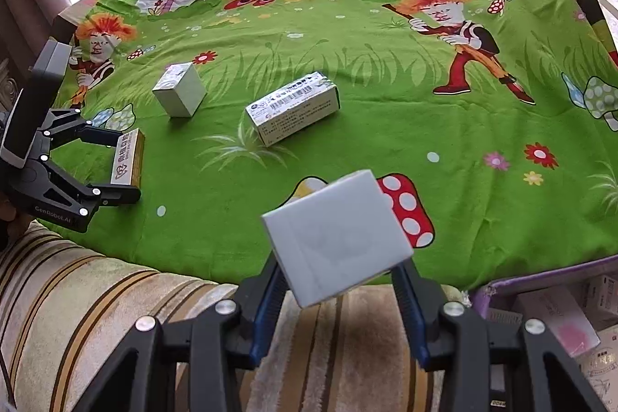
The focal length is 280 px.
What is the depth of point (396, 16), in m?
0.339
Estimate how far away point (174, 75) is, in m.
0.232
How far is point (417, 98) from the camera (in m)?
0.247
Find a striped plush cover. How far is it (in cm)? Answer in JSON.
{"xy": [341, 409], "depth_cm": 7.9}
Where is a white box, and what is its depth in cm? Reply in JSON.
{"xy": [336, 237], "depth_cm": 8.6}
